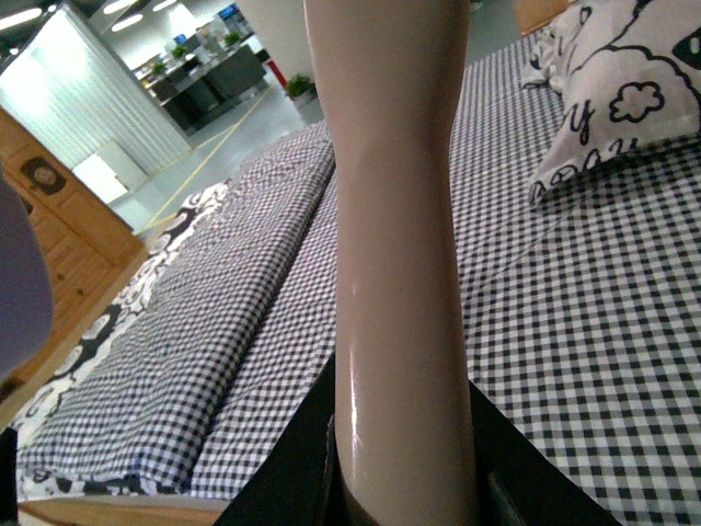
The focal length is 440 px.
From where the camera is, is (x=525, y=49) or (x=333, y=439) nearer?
(x=333, y=439)

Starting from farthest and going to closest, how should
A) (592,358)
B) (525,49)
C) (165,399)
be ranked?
(525,49), (165,399), (592,358)

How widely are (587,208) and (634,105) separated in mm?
167

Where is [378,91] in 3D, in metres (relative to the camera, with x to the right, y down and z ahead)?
(0.006, -0.037, 0.090)

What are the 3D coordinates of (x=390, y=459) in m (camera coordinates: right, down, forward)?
(0.006, 0.030, 0.067)

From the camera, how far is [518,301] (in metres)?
0.66

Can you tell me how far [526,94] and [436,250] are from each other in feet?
4.00

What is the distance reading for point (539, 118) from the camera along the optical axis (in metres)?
1.00

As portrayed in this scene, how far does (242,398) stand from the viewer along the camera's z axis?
33.22 inches

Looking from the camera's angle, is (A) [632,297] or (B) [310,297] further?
(B) [310,297]

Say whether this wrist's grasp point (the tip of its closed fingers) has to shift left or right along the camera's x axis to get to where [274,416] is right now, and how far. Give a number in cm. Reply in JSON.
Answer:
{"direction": "left", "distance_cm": 14.2}

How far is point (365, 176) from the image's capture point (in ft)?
0.28

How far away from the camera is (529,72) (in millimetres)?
1121

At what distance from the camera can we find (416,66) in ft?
0.30

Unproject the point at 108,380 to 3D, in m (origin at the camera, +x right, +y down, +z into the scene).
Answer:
(-0.587, 0.273, 1.052)

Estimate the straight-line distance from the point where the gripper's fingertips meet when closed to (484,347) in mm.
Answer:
573

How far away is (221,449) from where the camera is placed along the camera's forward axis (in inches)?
30.40

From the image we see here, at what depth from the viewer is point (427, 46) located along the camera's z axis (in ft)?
0.30

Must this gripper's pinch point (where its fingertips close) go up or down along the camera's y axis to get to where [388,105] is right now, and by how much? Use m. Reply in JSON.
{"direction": "up", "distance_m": 0.056}

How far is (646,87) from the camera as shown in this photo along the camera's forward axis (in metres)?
0.65

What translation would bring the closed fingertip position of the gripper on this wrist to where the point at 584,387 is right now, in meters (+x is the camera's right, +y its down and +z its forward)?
(0.271, 0.119, 0.416)

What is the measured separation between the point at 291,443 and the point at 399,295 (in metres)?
0.03

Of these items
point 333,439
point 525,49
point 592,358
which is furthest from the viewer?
point 525,49

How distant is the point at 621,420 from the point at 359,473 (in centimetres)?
51.2

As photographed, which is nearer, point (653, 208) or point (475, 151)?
point (653, 208)

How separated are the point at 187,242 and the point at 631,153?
4.124 ft
